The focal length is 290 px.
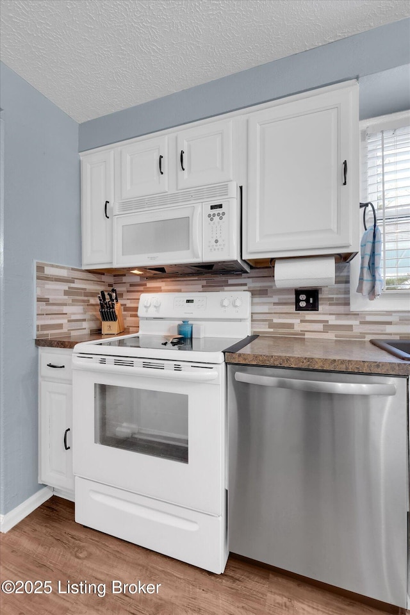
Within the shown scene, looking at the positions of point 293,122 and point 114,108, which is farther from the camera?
point 114,108

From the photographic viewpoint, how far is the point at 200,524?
4.19ft

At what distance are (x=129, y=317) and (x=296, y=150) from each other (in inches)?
62.3

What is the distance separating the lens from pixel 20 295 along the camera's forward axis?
5.38ft

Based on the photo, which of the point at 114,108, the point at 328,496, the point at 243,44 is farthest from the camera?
the point at 114,108

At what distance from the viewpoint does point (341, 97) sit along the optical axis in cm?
141

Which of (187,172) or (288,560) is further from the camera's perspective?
(187,172)

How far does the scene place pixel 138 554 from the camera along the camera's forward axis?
1.38 metres

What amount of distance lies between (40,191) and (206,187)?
1.00 meters

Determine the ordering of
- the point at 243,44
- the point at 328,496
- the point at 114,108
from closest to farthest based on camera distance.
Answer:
the point at 328,496, the point at 243,44, the point at 114,108

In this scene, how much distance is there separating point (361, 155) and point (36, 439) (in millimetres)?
2546

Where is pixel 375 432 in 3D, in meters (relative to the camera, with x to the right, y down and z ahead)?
(0.62, 0.46, 1.08)

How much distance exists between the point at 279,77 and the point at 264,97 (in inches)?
4.4

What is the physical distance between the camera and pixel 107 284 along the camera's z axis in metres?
2.34

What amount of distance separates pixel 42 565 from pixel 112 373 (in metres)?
0.89

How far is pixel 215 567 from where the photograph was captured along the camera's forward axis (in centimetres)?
125

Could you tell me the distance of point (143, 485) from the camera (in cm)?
138

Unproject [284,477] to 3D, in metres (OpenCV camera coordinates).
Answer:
(0.33, 0.69, 1.20)

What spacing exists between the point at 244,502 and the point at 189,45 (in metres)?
2.13

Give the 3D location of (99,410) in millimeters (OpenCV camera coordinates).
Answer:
(-540, 526, 1507)

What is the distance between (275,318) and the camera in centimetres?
184

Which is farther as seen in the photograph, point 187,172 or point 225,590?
point 187,172

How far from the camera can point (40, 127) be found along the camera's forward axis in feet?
5.78
